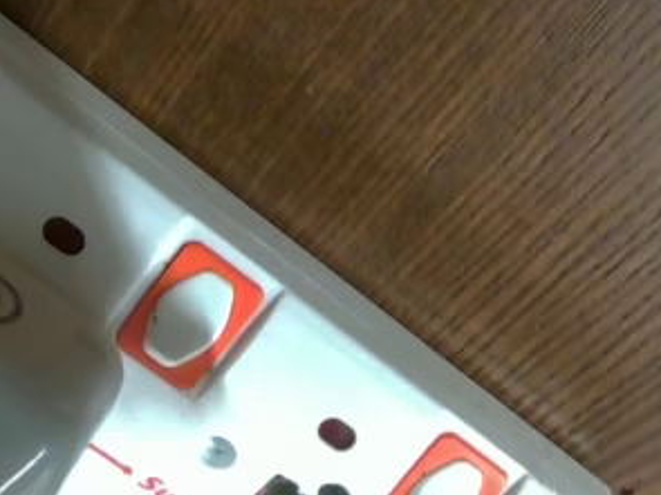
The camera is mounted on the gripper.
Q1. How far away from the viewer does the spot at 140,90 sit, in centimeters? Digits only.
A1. 13.0

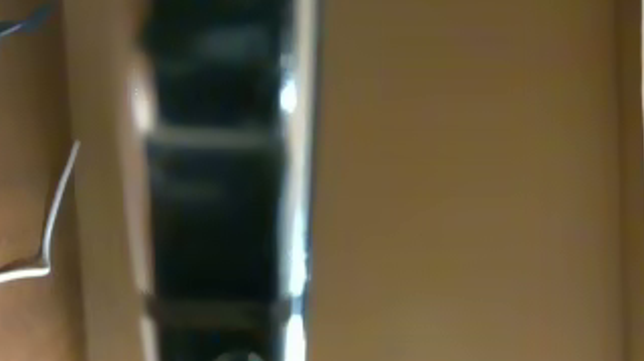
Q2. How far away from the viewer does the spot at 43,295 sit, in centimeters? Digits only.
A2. 77.1

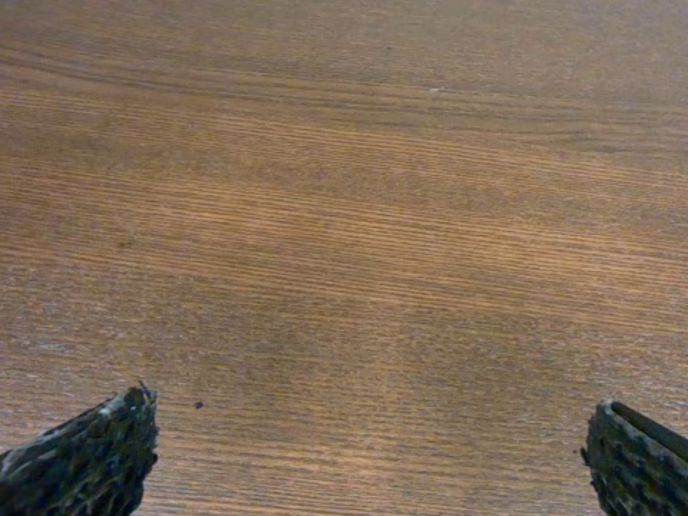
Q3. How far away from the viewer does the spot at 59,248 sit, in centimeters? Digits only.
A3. 22.3

